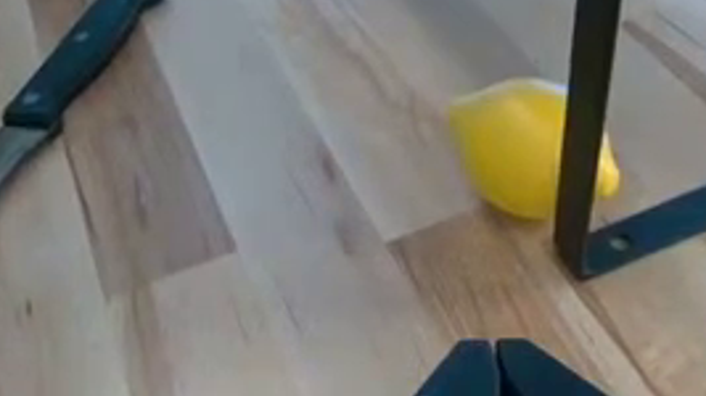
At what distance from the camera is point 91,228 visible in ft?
0.982

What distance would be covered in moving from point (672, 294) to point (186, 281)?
15.2 cm

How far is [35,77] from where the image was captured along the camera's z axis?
0.344m

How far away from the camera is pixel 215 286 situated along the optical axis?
27.5cm

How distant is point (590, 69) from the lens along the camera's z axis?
205 millimetres

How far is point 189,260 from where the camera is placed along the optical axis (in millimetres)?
284

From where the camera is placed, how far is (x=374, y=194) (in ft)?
0.974

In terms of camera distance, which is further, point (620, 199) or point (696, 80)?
point (696, 80)

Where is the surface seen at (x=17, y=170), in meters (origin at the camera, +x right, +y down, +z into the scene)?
(-0.122, -0.010, 0.324)

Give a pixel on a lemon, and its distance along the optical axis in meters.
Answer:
(527, 146), 0.260 meters

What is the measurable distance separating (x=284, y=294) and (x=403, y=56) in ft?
0.417

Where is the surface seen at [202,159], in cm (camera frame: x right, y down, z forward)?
(-5.4, -1.4, 31.8)

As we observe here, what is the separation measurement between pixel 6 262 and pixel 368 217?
12.0 centimetres

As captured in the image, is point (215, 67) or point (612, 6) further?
point (215, 67)

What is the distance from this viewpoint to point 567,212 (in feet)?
0.813

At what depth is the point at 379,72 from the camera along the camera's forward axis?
1.134 feet

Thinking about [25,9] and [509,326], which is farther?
[25,9]

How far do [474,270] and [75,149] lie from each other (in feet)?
0.524
